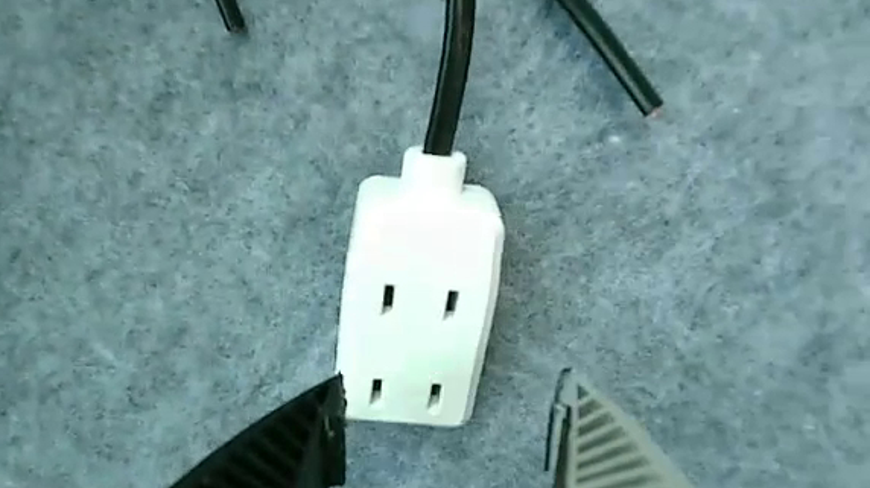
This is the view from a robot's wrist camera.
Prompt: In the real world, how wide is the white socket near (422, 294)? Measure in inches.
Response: about 1.1 in

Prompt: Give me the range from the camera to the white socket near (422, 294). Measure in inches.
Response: about 5.1 in

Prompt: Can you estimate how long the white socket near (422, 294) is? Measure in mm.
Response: about 54 mm

